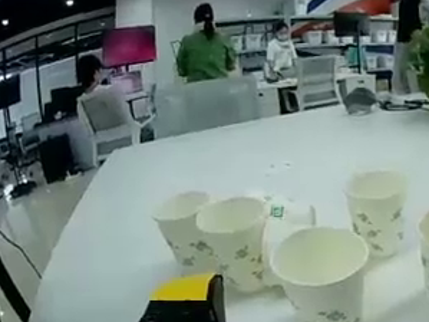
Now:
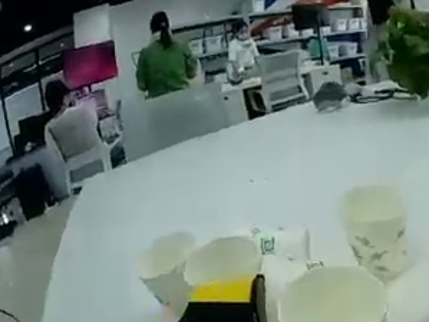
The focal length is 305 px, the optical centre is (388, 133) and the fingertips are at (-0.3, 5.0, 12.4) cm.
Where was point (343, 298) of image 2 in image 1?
[329, 249]
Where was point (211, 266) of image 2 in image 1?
[222, 218]
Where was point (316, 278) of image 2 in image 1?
[310, 234]
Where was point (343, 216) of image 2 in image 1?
[347, 191]
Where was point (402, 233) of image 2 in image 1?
[398, 215]
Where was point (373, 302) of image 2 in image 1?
[355, 255]
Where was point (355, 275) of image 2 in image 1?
[344, 234]
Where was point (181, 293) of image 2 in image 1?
[189, 241]
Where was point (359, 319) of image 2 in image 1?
[339, 267]
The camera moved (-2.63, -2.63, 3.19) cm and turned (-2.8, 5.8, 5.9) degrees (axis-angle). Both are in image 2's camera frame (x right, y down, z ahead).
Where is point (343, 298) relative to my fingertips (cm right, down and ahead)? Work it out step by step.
Match in image 1: (329, 249)
Lens distortion: too large to triangulate
Estimated depth ≈ 19.7 cm
Right of the camera ≈ -3.3 cm
Down from the camera ≈ 12.0 cm
From the fingertips = (right, down, depth) - fingertips = (-3.3, 12.0, 19.7) - (-0.3, 5.0, 12.4) = (-3.0, 7.0, 7.3) cm
Between the fingers? no
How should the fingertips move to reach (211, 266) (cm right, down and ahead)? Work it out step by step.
Match in image 1: (222, 218)
Lens distortion: too large to triangulate
Estimated depth ≈ 21.5 cm
Right of the camera ≈ -15.5 cm
Down from the camera ≈ 11.7 cm
From the fingertips = (right, down, depth) - fingertips = (-15.5, 11.7, 21.5) - (-0.3, 5.0, 12.4) = (-15.2, 6.7, 9.1) cm
Between the fingers? no
